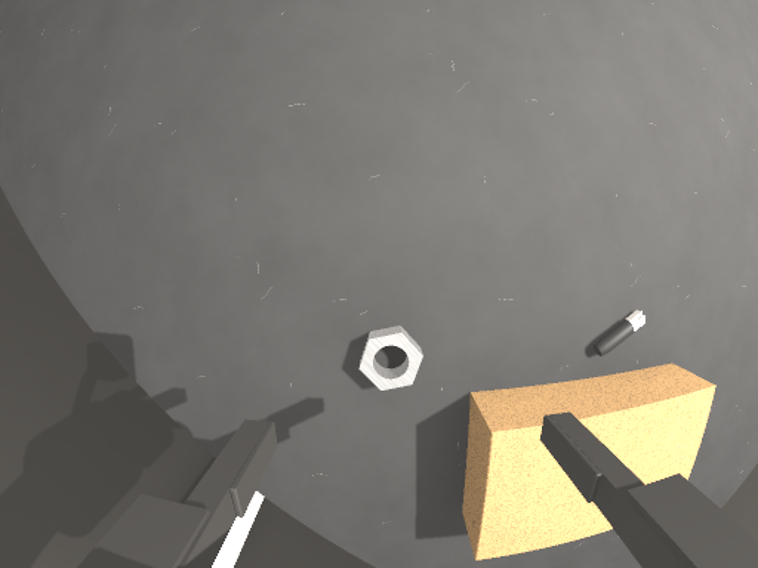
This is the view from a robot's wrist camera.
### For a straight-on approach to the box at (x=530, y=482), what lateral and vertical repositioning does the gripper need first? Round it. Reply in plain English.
4 inches right and 4 inches down.

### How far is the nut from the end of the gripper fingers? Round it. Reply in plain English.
About 6 inches.

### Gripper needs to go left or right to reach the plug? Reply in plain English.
Looks like right.

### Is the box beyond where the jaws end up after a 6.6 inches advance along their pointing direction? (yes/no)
No.

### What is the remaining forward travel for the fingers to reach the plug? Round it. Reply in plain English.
Something like 5 inches.

